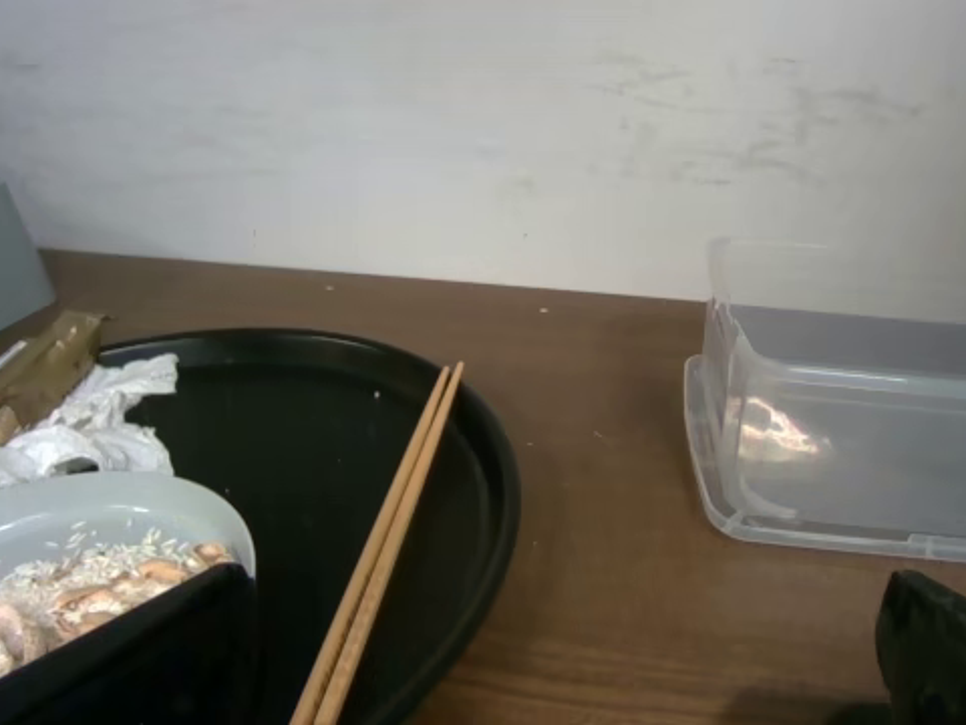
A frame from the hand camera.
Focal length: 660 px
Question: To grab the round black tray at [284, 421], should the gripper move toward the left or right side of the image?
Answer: Left

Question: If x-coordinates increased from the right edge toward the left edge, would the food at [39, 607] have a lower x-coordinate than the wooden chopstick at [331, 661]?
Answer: No

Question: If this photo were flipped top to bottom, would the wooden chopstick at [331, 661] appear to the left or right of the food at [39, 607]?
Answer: Right

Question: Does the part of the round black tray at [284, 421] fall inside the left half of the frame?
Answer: Yes

